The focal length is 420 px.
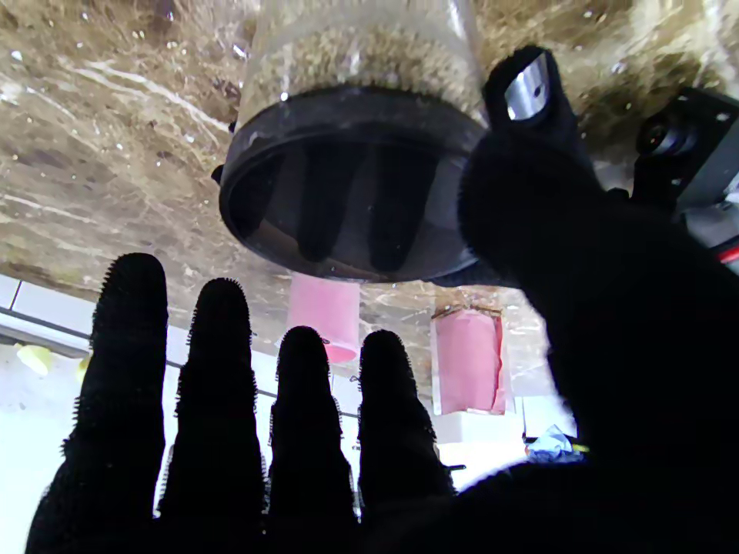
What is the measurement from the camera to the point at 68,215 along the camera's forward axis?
29.9 cm

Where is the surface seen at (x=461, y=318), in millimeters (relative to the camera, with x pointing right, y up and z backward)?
(91, -42, -442)

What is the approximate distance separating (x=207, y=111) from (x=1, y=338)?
0.505m

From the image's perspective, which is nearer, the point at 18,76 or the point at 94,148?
the point at 18,76

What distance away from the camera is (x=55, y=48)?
0.172 meters

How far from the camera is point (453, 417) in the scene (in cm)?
41.8

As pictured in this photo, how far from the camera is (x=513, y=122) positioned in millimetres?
127

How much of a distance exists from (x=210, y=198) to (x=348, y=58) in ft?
0.662

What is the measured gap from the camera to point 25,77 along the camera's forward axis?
0.185 meters

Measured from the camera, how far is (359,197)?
0.113m

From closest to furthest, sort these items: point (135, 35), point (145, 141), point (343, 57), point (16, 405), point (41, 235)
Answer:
point (343, 57), point (135, 35), point (145, 141), point (41, 235), point (16, 405)

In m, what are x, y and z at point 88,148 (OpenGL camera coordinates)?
(-0.168, 0.078, -0.231)

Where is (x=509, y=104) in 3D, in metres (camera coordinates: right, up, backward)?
(0.038, 0.048, -0.123)

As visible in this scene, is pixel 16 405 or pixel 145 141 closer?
pixel 145 141

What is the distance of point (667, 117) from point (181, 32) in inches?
8.13

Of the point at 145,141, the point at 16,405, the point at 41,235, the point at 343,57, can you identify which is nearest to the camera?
the point at 343,57

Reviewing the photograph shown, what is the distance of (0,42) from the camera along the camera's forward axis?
0.550 feet

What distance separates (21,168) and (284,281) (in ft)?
0.735

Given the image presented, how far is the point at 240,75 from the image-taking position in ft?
0.618

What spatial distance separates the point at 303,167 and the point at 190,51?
0.119m

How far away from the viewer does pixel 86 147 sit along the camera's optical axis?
231 millimetres

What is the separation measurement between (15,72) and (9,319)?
0.462 m

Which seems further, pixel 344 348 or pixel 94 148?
pixel 344 348
